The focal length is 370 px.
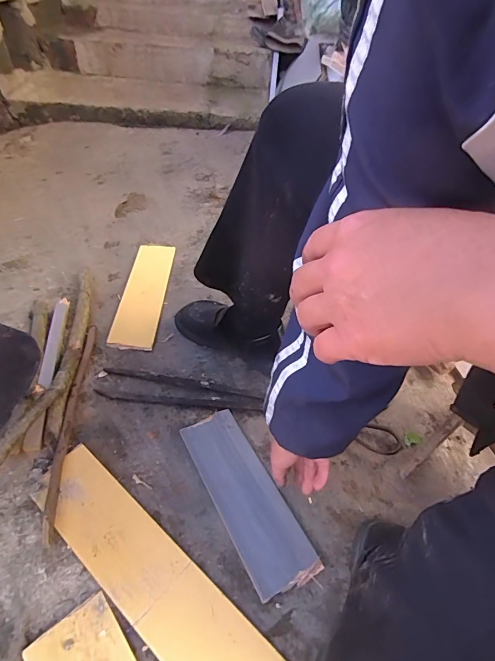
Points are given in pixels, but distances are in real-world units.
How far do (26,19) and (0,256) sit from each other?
1390 mm

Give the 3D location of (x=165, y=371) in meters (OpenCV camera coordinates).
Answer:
(-0.146, 0.073, 0.660)

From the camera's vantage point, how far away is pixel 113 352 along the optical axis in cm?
68.3

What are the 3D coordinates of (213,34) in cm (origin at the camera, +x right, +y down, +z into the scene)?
(-15.4, -135.6, 170.3)

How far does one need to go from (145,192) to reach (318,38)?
2.316 ft

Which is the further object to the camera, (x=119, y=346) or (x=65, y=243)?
(x=65, y=243)

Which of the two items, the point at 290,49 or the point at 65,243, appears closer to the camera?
the point at 65,243

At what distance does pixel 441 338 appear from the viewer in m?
0.146

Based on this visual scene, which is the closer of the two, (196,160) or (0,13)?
(196,160)

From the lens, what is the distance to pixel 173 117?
4.680ft

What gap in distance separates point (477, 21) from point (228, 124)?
1486mm

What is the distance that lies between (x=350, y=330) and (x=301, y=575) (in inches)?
15.93

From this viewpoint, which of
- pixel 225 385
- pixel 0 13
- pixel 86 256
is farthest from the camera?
pixel 0 13

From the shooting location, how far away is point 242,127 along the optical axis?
1427 millimetres

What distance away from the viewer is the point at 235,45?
166.7cm

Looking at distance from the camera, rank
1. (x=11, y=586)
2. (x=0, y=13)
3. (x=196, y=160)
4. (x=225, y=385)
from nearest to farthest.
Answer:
(x=11, y=586), (x=225, y=385), (x=196, y=160), (x=0, y=13)

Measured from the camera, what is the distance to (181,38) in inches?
66.01

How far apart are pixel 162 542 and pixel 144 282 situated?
0.519m

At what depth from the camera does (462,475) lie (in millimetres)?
569

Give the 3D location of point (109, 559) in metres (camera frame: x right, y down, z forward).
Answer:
(-0.166, 0.275, 0.446)

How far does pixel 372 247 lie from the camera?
17.1 centimetres

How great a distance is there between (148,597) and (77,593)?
0.084 meters

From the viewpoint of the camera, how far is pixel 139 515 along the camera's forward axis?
1.602ft
